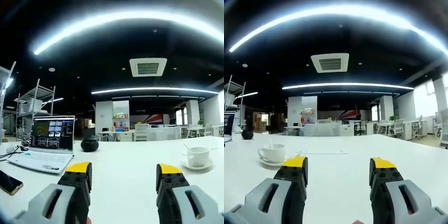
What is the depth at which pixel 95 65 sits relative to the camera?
8.215 feet

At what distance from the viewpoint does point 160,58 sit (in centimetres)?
186.1

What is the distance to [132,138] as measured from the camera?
3.040 m

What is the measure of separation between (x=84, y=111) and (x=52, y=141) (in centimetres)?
531.6

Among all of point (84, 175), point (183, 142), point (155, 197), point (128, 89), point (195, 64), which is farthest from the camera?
point (128, 89)

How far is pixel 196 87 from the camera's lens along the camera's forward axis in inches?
122.00

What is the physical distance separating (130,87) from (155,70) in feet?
5.238

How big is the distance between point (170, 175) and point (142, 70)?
283.0 centimetres

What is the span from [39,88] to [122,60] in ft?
7.063

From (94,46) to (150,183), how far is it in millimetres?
2352

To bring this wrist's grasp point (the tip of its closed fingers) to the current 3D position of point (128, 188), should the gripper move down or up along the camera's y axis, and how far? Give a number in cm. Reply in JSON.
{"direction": "down", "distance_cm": 14.8}

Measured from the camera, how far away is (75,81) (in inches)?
131.13

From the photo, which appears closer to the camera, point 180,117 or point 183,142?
point 183,142

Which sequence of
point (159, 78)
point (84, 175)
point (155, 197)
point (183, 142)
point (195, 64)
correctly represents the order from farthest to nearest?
point (159, 78) > point (195, 64) > point (183, 142) > point (155, 197) > point (84, 175)

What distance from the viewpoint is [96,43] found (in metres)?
1.734

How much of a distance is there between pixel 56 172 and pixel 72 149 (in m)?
0.238

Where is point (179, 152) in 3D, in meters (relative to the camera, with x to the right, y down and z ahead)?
(0.408, 0.241, 0.460)

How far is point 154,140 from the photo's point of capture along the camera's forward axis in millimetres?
1059

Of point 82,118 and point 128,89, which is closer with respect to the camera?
point 128,89

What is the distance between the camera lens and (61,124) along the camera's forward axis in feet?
1.853

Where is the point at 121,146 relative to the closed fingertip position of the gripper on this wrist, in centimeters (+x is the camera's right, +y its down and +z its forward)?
(7.1, 24.1, 69.6)

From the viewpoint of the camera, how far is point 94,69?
2.703 m

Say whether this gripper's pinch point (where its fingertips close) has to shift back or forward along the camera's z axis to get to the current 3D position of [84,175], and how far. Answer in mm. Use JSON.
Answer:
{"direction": "back", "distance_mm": 42}

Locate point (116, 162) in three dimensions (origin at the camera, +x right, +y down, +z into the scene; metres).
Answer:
(0.020, 0.240, 0.426)

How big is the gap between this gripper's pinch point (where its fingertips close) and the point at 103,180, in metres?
0.215

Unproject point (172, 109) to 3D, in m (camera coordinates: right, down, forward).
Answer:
(3.554, -0.181, 5.008)

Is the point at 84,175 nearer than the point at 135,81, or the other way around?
the point at 84,175
